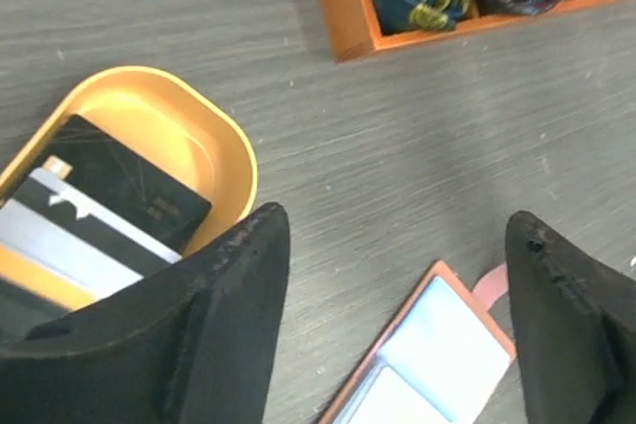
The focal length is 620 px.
**Question:** Which side of the frame should the arm head for if it wants to avoid the tray near (135, 99): left or right? Answer in JSON.
**Answer:** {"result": "right"}

**Question:** The black VIP credit card near (114, 175) would vanish from the frame earliest under a pan in which direction, left or right? Answer in JSON.
**Answer:** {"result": "right"}

